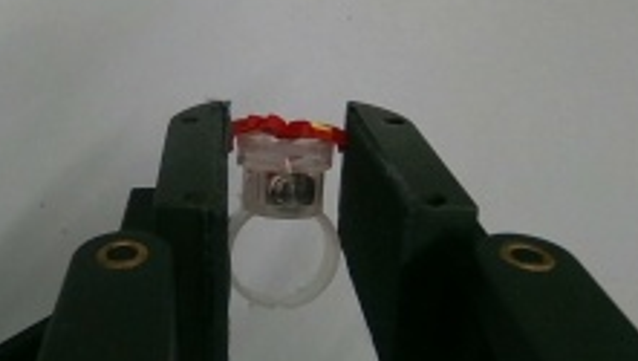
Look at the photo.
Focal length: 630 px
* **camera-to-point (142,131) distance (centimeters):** 16.5
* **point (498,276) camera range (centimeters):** 7.3
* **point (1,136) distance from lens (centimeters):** 15.3
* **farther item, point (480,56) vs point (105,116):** point (480,56)
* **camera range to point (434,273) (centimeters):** 8.1
